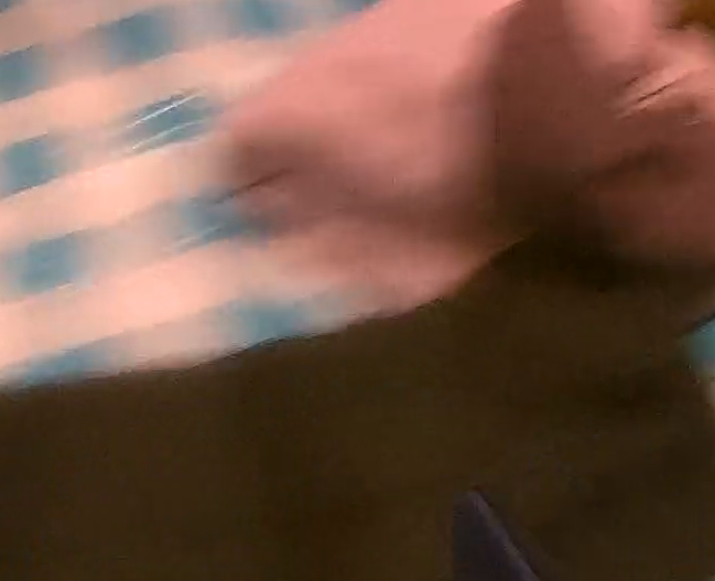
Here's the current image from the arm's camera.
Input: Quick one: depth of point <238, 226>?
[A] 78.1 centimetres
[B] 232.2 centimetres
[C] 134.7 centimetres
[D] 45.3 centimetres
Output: D
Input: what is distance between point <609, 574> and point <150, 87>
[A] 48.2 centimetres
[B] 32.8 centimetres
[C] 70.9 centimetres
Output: A
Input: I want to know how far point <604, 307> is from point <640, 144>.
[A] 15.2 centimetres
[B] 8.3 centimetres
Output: B
